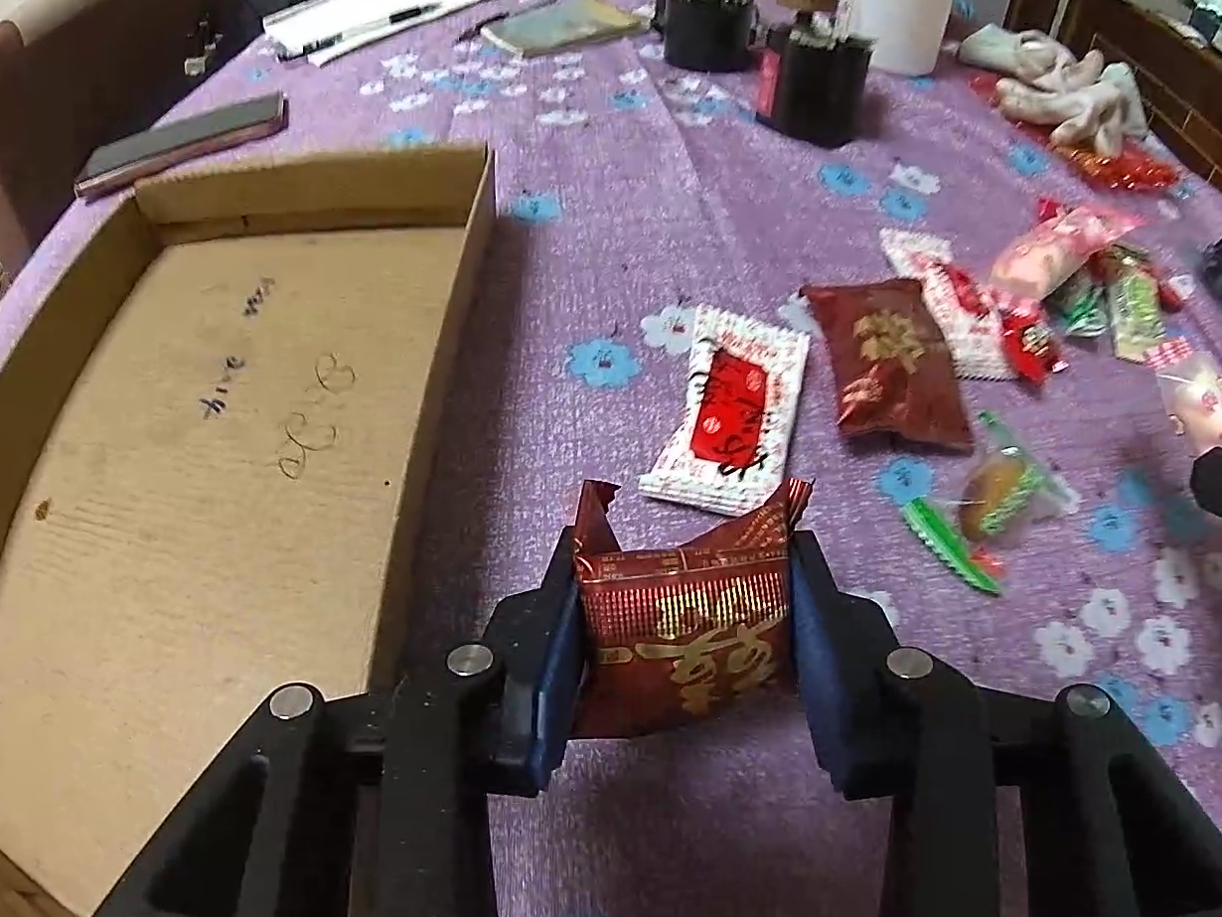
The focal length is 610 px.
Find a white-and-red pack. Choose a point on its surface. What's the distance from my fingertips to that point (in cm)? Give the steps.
Where the fingertips would meet: at (684, 542), depth ~ 13.1 cm
White-and-red pack: at (724, 459), depth ~ 16.7 cm
Forward = object depth - fingertip depth = 16.7 - 13.1 = 3.6 cm
Right of the fingertips ~ 1.1 cm
Down from the fingertips ~ -1.4 cm
Total distance = sqrt(forward**2 + right**2 + down**2) = sqrt(3.6**2 + 1.1**2 + (-1.4)**2) = 4.0 cm
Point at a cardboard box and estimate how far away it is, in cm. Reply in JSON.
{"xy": [178, 517], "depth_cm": 13.9}
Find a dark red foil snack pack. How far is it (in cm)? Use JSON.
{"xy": [686, 629], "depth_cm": 9.7}
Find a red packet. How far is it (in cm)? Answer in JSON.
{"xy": [1204, 409], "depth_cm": 13.0}
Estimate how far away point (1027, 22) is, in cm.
122.0
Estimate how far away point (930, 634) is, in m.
0.15
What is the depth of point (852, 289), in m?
0.21
